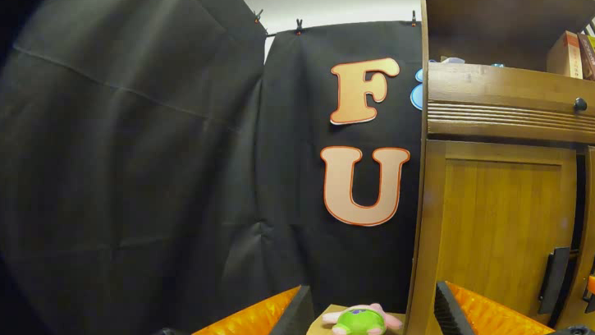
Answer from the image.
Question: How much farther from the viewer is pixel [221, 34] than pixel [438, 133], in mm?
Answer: 459

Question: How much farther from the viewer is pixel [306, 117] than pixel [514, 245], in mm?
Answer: 830

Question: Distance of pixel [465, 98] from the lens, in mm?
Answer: 369

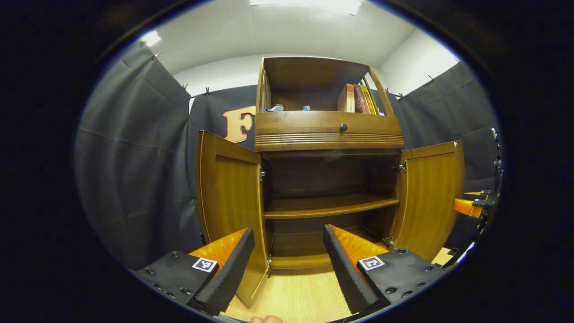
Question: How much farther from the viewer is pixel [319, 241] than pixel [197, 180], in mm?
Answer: 468

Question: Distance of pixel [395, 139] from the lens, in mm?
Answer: 445

